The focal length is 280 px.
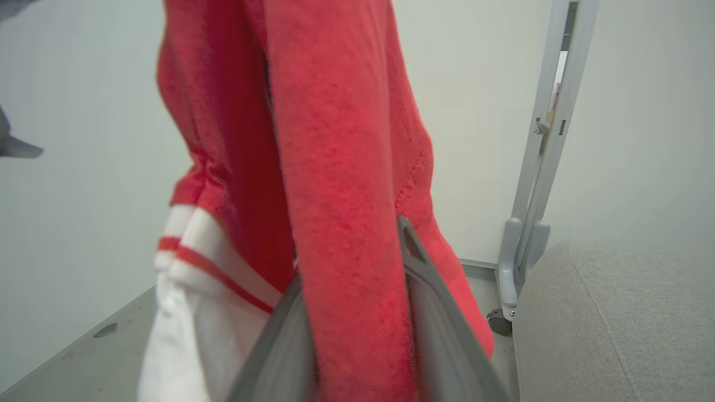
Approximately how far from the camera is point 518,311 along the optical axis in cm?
53.1

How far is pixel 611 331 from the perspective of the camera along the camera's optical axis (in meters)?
0.296

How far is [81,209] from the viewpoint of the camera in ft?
1.944

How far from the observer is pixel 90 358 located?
65.8 centimetres

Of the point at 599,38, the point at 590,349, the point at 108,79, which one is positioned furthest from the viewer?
the point at 108,79

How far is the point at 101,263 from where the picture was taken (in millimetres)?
641

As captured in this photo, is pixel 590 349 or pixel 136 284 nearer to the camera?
pixel 590 349

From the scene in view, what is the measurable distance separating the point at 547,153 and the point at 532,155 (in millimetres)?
32

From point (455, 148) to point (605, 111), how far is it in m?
0.322

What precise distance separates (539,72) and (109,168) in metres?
1.015

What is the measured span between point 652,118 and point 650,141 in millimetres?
50

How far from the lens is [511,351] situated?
626 millimetres

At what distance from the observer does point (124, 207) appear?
2.221ft

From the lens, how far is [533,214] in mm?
714

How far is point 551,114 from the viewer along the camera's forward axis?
620 millimetres

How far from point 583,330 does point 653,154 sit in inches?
20.77

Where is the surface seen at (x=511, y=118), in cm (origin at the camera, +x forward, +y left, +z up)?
(65.0, -37.2, 19.6)

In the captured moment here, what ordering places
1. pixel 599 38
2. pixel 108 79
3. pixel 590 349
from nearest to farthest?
pixel 590 349, pixel 599 38, pixel 108 79

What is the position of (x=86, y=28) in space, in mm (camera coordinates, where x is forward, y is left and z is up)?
(558, 583, 373)

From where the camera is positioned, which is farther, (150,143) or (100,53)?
(150,143)

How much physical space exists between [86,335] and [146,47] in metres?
0.720

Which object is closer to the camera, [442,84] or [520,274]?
[442,84]

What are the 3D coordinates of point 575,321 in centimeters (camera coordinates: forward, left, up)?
(34.2, -28.1, -15.5)
